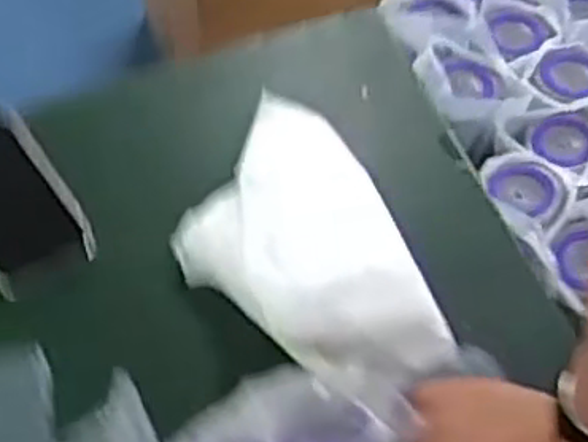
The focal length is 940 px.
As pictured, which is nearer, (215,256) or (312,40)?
(215,256)

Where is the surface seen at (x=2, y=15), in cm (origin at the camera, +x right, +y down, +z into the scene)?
(-51.9, -36.6, 165.8)

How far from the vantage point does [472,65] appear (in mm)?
981

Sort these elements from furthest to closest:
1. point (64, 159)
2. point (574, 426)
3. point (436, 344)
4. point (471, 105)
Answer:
point (471, 105) → point (64, 159) → point (436, 344) → point (574, 426)

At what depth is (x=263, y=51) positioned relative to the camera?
0.825 metres

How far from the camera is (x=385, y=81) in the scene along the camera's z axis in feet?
2.711

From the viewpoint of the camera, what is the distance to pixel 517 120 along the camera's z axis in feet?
3.152

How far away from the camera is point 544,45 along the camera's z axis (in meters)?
1.000

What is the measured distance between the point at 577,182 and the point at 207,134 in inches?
14.81

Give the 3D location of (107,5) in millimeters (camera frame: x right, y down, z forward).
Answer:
(-351, -404, 1758)

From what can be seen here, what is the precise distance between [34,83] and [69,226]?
111.2cm

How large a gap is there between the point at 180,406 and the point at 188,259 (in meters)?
0.109

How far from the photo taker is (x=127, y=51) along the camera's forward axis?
1.850 metres

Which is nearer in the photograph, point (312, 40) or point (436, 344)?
point (436, 344)

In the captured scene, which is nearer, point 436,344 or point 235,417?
point 235,417

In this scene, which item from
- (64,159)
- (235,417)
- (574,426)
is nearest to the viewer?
(574,426)

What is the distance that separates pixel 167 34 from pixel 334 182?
1.156 meters

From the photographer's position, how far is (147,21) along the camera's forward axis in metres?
1.831

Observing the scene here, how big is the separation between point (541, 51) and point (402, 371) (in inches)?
18.71

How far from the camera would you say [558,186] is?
0.908 metres

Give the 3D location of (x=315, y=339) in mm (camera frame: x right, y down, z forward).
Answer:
(15, 81, 651)

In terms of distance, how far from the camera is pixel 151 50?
188.3 cm

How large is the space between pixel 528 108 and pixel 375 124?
203mm
